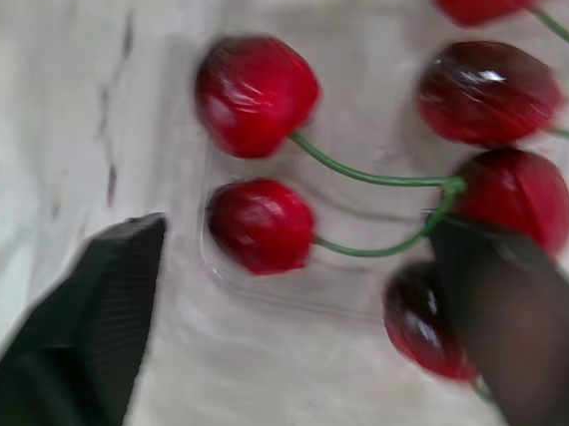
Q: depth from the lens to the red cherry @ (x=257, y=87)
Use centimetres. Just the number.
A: 8.7
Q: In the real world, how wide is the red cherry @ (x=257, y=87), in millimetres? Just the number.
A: 28
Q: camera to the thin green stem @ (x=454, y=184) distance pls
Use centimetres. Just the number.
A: 9.4
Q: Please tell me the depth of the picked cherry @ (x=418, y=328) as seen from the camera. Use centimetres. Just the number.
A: 9.1
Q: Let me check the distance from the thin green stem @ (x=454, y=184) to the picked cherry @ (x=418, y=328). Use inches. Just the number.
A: 1.4
